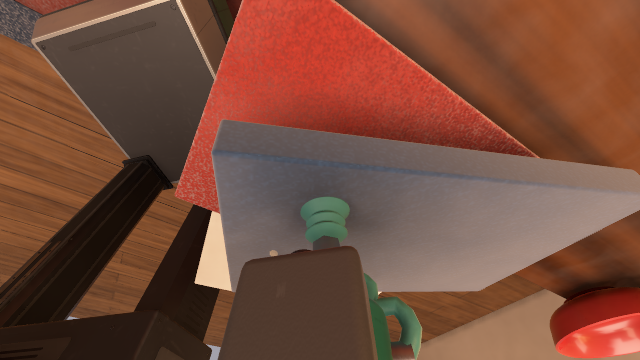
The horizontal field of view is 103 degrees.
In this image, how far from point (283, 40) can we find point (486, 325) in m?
2.637

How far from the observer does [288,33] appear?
0.449 feet

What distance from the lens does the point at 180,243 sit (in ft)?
1.574

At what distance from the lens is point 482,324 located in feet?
6.779

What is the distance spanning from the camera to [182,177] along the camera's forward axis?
198 millimetres

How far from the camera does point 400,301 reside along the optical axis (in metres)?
0.088

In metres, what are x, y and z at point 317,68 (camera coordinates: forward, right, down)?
(0.148, -0.001, -0.064)

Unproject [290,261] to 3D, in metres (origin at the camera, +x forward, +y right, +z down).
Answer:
(0.065, -0.007, 0.021)

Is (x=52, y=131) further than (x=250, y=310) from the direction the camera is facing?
Yes

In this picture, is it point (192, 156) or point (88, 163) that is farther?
point (88, 163)

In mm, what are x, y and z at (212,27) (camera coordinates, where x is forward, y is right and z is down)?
(646, -272, -385)

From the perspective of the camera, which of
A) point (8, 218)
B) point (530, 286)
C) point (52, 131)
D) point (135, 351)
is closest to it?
point (135, 351)

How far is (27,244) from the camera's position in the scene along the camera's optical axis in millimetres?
1520

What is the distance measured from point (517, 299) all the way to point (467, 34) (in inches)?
96.33

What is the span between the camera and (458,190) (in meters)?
0.124

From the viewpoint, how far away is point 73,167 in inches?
45.99

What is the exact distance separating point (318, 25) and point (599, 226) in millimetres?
214

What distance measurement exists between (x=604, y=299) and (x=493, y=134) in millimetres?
321

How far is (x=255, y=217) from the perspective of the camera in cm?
13.0

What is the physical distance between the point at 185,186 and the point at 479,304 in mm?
2407

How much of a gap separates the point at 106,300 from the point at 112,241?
183.5 centimetres

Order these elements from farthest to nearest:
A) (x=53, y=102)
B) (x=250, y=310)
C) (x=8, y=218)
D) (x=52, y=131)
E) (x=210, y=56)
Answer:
(x=8, y=218), (x=52, y=131), (x=53, y=102), (x=210, y=56), (x=250, y=310)

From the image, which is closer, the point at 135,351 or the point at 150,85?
the point at 135,351
